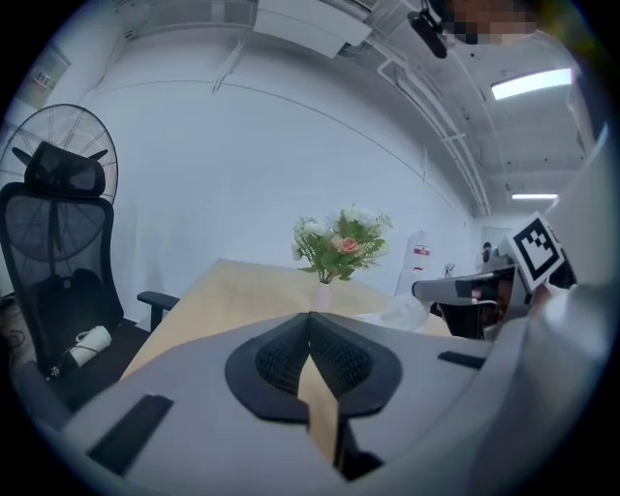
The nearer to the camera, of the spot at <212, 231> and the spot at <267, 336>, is the spot at <267, 336>.
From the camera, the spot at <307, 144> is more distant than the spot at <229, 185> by 159 millimeters.
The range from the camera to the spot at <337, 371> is 72 millimeters.
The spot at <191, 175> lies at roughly 755 millimeters from the camera.
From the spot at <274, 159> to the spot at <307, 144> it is 301 millimeters.
